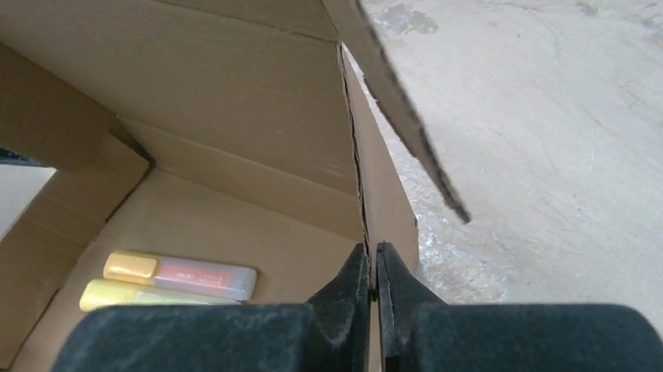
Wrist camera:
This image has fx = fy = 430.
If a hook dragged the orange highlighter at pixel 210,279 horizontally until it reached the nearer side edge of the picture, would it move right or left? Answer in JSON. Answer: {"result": "left"}
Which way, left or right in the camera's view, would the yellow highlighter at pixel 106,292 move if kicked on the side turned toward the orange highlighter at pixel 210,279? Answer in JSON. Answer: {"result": "left"}
